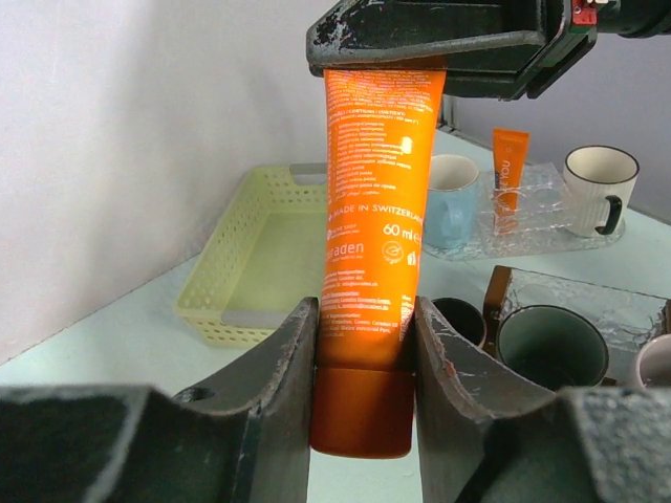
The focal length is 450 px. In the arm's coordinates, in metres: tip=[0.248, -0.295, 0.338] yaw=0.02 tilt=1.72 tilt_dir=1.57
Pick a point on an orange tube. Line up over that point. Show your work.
Orange tube: pixel (383, 104)
Spot straight below the gripper: (370, 309)
Gap right in the image ≈ 0.010 m
Gap up in the image ≈ 0.044 m
Image right, in the arm's axes = (cos(yaw), sin(yaw)) = (cos(0.02), sin(0.02)) = (1.000, 0.020)
Image up, in the arm's axes = (-sin(yaw), cos(yaw)) = (-0.020, 1.000)
Move = gap right * image right + gap up * image up = 0.010 * (1.000, 0.020) + 0.044 * (-0.020, 1.000) = (0.009, 0.044) m
Target = tip + move = (0.248, -0.295) + (0.009, 0.044) = (0.257, -0.251) m
Distance to move = sqrt(0.009^2 + 0.044^2) = 0.045 m
Lined up before moving (within 0.02 m)? 0.045 >= 0.02, so no
